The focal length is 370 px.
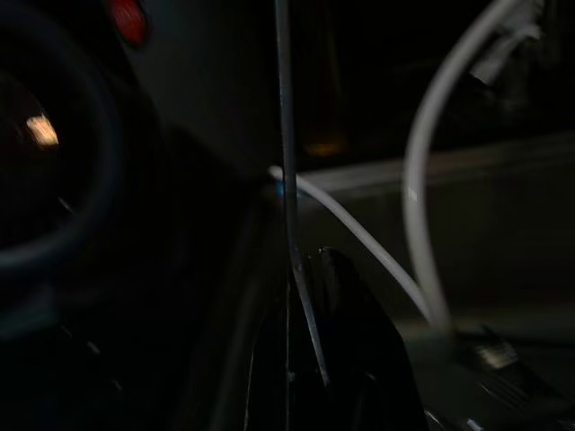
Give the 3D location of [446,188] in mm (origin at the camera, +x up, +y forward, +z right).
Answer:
(16, 358, 156)

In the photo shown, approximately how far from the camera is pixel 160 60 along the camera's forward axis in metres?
0.320

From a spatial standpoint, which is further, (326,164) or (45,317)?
(326,164)

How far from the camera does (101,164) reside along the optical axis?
0.715 ft

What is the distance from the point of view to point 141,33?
1.027 feet

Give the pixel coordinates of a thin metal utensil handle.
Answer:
(289, 224)

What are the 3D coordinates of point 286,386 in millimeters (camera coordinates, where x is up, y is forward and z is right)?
(-32, 64, 0)

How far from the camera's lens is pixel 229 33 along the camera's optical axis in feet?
1.095

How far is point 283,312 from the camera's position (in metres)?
0.076

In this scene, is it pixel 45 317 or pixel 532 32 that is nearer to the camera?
pixel 45 317

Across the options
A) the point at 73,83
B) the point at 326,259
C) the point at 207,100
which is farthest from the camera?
the point at 207,100

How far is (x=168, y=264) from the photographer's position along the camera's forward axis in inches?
9.78

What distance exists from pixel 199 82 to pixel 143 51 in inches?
2.02

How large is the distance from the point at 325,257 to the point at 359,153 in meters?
0.314

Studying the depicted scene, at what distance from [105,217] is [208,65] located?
17.5cm

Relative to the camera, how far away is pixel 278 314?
0.247 ft

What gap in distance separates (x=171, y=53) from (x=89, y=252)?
18.6cm

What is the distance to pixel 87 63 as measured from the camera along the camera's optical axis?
207 mm
